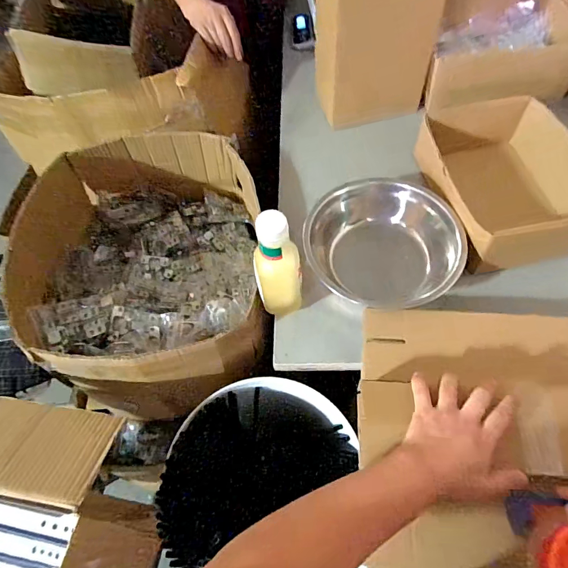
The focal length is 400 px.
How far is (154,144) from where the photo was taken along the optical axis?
832 mm

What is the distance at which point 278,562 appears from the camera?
322mm

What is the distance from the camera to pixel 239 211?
37.30 inches

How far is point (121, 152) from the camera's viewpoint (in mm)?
825

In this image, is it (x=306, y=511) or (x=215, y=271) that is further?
(x=215, y=271)

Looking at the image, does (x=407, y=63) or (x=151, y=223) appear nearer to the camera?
(x=407, y=63)

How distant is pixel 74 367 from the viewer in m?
0.609

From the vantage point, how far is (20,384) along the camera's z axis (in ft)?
3.246

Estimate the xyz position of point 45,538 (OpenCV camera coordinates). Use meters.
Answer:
(-0.305, 0.327, 0.527)

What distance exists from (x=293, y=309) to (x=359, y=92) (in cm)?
48.2

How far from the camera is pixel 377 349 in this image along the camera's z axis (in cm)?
57.9

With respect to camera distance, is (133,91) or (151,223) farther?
(151,223)

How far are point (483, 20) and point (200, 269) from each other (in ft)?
2.873

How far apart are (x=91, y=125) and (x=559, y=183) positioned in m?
0.913

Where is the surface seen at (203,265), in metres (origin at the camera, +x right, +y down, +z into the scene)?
(-0.174, -0.040, 0.880)

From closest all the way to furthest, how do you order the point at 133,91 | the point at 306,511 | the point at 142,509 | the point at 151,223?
the point at 306,511
the point at 142,509
the point at 133,91
the point at 151,223

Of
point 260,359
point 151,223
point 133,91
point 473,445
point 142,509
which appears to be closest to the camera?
point 473,445

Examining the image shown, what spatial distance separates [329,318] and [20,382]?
0.800 m

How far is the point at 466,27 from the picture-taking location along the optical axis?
0.934 m

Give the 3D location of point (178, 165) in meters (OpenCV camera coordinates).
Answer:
(-0.233, -0.261, 0.891)

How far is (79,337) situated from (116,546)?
0.323 metres

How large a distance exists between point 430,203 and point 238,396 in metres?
0.444

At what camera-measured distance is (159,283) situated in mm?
814
